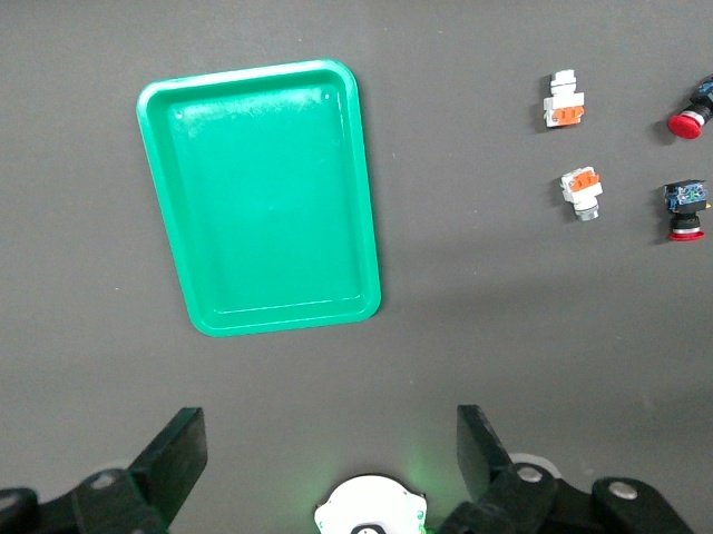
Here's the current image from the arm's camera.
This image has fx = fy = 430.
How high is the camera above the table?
It's 57.2 centimetres up.
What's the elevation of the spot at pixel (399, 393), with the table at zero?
Its height is 0.0 centimetres.
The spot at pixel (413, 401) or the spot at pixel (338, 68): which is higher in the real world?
It's the spot at pixel (338, 68).
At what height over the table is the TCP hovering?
The drop is 43.4 centimetres.
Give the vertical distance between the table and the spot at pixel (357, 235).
It's 1.7 centimetres up.
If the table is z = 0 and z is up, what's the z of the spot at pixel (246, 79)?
It's 2.0 centimetres up.
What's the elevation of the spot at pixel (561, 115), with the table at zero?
Its height is 2.6 centimetres.
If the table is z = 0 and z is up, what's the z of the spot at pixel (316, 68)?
It's 2.4 centimetres up.
